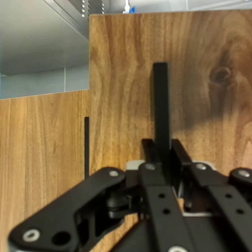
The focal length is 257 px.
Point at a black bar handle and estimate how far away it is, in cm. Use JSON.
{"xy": [160, 98], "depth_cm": 15.8}
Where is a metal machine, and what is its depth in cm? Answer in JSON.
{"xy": [2, 38], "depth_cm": 61.1}
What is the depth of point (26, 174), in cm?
45.5
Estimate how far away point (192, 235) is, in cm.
8.5
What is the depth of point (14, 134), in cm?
47.3
